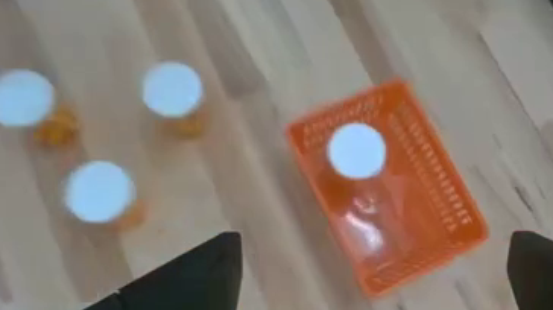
(1) Should the camera swing left or right to bring the orange basket near x=407, y=222 toward the centre of the view?
1) right
2) left
Solution: 1) right
(2) Would turning the camera left reduce the error in centring the orange basket near x=407, y=222?
1) yes
2) no
Solution: 2) no
